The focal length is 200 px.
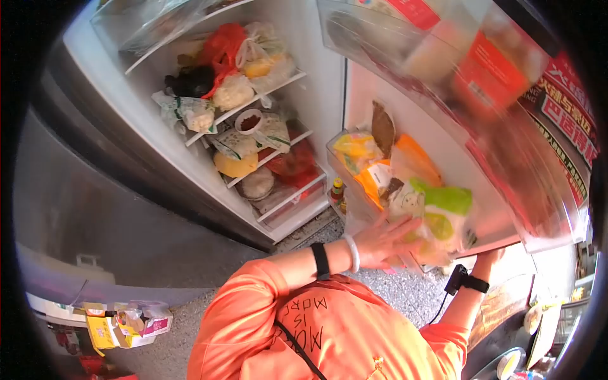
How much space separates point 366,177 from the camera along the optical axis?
1.461 feet

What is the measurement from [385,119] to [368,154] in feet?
0.31

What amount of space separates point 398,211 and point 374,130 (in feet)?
0.71

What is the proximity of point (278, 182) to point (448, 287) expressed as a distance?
0.87 metres

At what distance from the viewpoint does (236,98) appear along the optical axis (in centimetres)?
48.0

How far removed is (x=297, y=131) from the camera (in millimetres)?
817

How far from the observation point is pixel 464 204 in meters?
0.24

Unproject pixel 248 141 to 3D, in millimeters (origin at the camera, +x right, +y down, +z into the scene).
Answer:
(-239, -238, 720)

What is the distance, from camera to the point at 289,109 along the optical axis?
32.48 inches

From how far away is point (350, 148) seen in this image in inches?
17.81

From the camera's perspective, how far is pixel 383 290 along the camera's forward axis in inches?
44.30

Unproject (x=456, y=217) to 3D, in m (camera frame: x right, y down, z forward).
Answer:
(0.241, 0.025, 0.250)

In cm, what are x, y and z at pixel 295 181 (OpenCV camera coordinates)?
(-7.3, -10.9, 102.6)

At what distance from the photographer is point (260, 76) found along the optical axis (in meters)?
0.49

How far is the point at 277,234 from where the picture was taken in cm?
119.9
